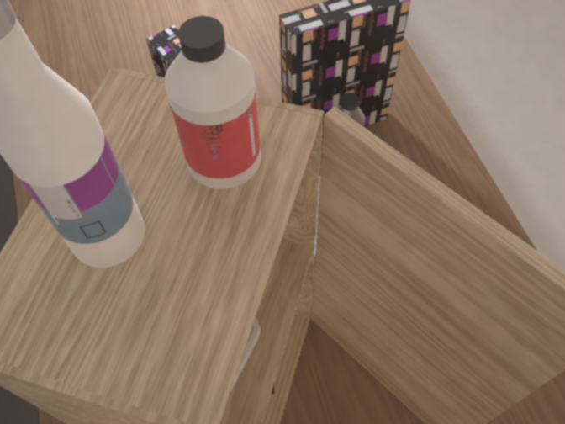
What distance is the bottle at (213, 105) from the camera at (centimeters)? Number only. 40
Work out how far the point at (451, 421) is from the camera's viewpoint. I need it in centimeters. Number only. 79
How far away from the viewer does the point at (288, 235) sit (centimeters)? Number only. 73
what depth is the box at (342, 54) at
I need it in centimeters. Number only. 97
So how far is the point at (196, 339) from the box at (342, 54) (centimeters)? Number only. 68
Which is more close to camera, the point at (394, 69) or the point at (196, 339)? point at (196, 339)
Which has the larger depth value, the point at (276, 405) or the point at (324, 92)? point at (324, 92)
